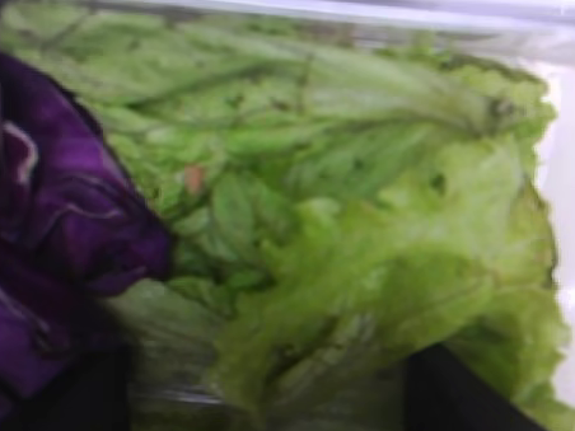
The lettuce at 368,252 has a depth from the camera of 89 mm.
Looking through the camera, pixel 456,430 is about 94 mm away.
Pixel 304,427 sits 116 mm from the camera.
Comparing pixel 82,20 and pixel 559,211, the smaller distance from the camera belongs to pixel 82,20.
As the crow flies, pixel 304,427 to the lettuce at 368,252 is 45 mm.
